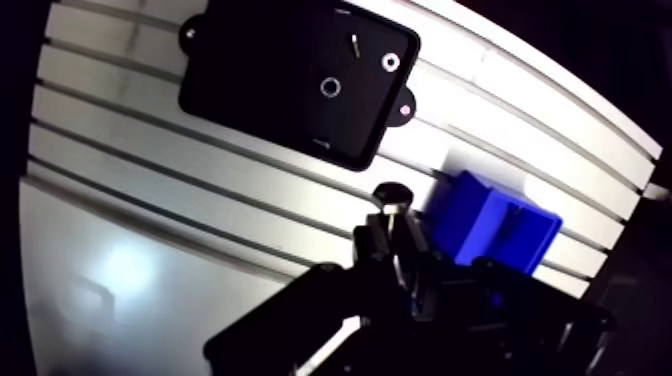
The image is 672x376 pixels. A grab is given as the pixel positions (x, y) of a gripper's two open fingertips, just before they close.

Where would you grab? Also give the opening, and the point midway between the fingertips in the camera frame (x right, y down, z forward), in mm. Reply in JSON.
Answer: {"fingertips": [[508, 207], [520, 183]], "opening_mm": 28, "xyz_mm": [199, 3, 362]}

